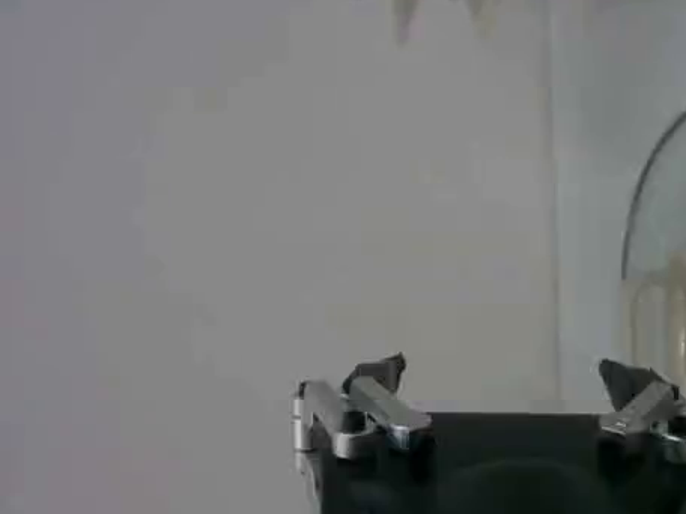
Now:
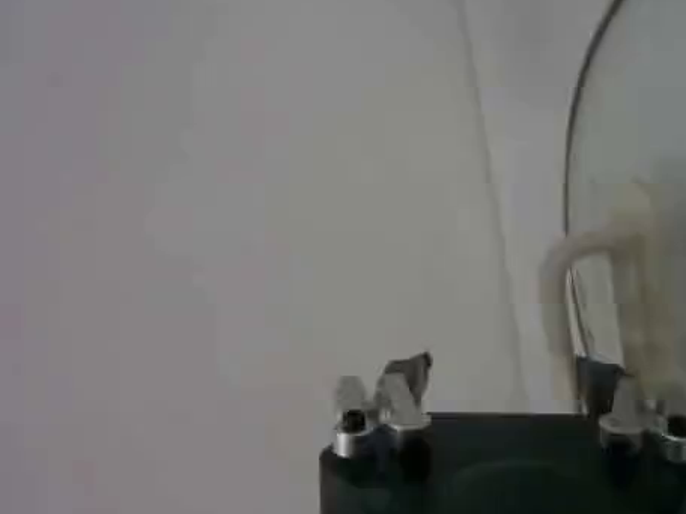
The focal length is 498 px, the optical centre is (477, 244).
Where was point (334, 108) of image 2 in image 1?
[431, 139]
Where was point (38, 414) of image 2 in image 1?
[162, 360]
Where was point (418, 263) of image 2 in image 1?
[482, 277]
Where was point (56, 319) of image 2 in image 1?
[188, 285]
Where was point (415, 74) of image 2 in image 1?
[501, 118]
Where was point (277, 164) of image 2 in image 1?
[379, 180]
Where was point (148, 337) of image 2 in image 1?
[255, 309]
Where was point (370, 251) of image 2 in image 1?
[444, 261]
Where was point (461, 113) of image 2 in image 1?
[534, 154]
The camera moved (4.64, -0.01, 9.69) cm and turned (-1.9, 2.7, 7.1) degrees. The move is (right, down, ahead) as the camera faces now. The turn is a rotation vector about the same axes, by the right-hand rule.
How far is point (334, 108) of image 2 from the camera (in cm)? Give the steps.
Same point in image 1: (431, 139)
Lens distortion: small
Corrected for the turn = (431, 139) rotated by (1.9, -2.7, -7.1) degrees = (393, 129)
Disparity in x = 393 − 334 = 59 px
Pixels from centre = 393 − 477 = -84 px
Depth = (focal length × move right − pixels from centre × move ahead) ÷ disparity = (498 × 4.64 − (-84) × 9.69) ÷ 59 = (2310.72 − (-813.96)) ÷ 59 = 3124.68 ÷ 59 = 53.0 cm
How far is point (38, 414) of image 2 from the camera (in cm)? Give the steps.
Same point in image 1: (162, 360)
Lens distortion: small
Corrected for the turn = (162, 360) rotated by (1.9, -2.7, -7.1) degrees = (147, 386)
Disparity in x = 147 − 38 = 109 px
Pixels from centre = 147 − 477 = -330 px
Depth = (focal length × move right − pixels from centre × move ahead) ÷ disparity = (498 × 4.64 − (-330) × 9.69) ÷ 109 = (2310.72 − (-3197.7)) ÷ 109 = 5508.42 ÷ 109 = 50.5 cm
